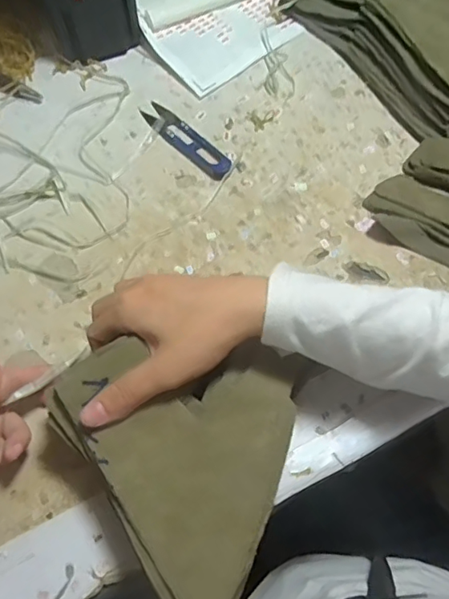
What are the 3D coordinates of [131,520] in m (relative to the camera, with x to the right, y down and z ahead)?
(-0.051, 0.121, 0.282)

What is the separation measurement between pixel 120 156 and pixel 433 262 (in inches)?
10.63

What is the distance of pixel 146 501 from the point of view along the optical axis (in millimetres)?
282

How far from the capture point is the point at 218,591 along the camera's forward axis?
0.870 feet

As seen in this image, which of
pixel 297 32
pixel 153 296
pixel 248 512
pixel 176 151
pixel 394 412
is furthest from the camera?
pixel 297 32

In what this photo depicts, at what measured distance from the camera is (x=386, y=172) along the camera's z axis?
1.461 feet

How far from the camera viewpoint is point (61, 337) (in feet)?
1.26

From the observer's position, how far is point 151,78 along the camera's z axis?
0.50 meters

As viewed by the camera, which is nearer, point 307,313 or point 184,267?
point 307,313

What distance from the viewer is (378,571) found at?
0.38m

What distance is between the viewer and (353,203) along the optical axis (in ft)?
1.43

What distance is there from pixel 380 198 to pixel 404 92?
103 mm

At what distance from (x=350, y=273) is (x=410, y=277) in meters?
0.05

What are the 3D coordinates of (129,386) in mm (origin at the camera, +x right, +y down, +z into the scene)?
(-53, 50, 295)

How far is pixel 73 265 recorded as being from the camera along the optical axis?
16.22 inches

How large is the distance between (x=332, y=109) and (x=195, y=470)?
1.125 feet

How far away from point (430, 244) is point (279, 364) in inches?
6.66

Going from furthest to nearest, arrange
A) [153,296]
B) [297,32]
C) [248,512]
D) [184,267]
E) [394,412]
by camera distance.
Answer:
1. [297,32]
2. [184,267]
3. [394,412]
4. [153,296]
5. [248,512]

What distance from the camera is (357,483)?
498 millimetres

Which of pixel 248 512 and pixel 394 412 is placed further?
pixel 394 412

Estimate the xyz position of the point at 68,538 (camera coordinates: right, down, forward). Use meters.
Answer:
(-0.098, 0.151, 0.323)

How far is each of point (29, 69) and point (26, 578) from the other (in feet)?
1.41

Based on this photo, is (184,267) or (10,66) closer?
(184,267)
